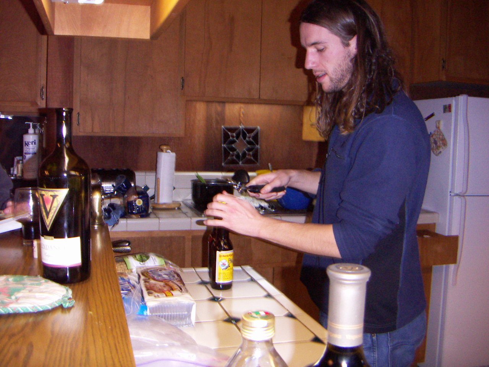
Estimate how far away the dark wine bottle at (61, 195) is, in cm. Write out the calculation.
Endpoints: (64, 107), (64, 283)
Actual size: about 35.1 cm
Size in pixels = 283 - 107 = 176 px
Focal length: about 510 px
Depth = focal length * actual size / size in pixels = 510 * 35.1 / 176 = 101.7 cm
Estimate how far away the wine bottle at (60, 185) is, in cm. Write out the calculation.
Endpoints: (64, 107), (64, 283)
Actual size: about 35.1 cm
Size in pixels = 283 - 107 = 176 px
Depth = focal length * actual size / size in pixels = 510 * 35.1 / 176 = 101.7 cm
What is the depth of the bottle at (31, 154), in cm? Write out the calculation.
Endpoints: (31, 123), (30, 179)
Actual size: about 26.6 cm
Size in pixels = sqrt((31 - 30)^2 + (179 - 123)^2) = 56 px
Depth = focal length * actual size / size in pixels = 510 * 26.6 / 56 = 242.2 cm
